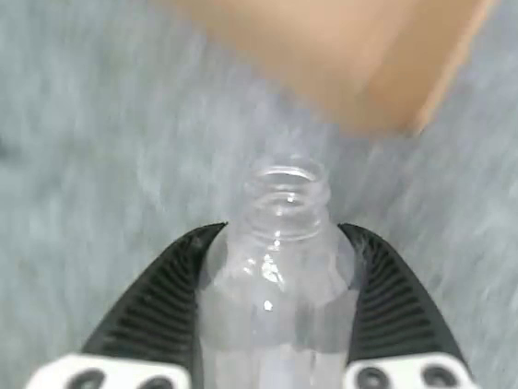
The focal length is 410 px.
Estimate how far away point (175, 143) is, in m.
0.178
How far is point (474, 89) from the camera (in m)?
0.231
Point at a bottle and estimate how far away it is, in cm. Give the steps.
Location: (277, 294)
Opposite edges: (201, 272), (357, 272)
Size in pixels = 357 - 201 = 156 px
Physical size: about 4.1 cm
Depth = focal length * physical size / size in pixels = 410 * 4.1 / 156 = 10.8 cm
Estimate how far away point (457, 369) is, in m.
0.080
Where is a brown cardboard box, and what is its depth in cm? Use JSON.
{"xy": [365, 29], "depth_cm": 21.0}
